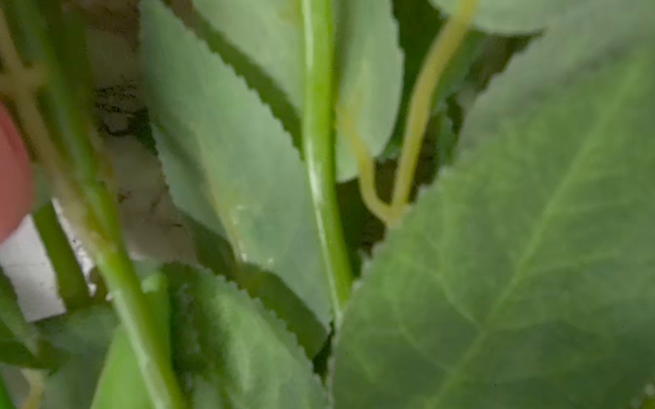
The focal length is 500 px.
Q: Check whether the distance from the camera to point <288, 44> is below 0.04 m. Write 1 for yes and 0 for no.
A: 0
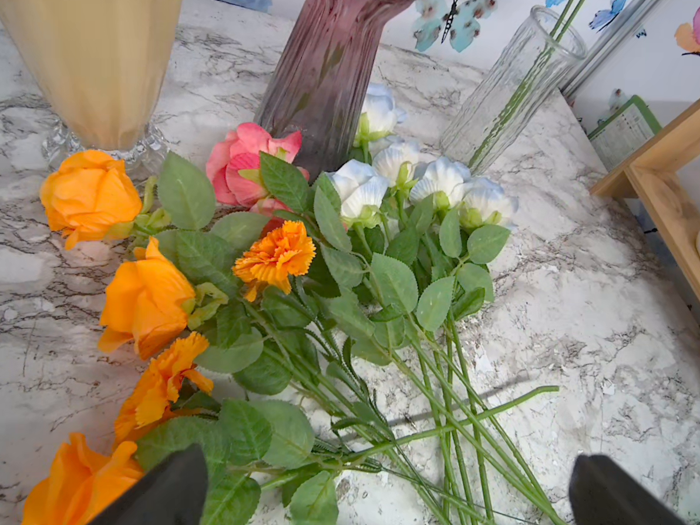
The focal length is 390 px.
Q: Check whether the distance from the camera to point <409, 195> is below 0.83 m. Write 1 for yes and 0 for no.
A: 1
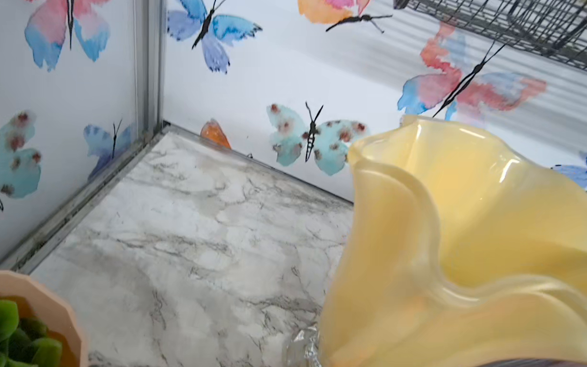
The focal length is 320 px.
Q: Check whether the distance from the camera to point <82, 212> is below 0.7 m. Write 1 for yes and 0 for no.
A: 1
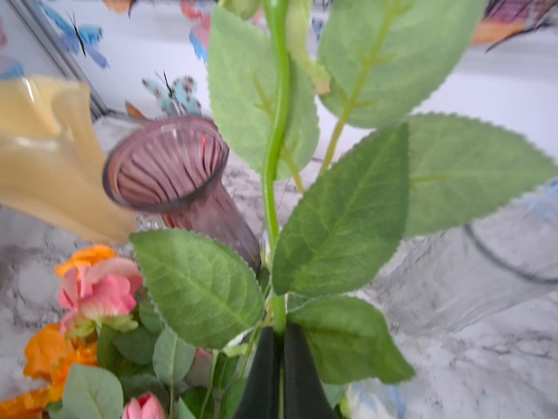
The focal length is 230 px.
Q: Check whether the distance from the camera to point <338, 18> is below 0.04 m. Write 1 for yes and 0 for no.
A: 0
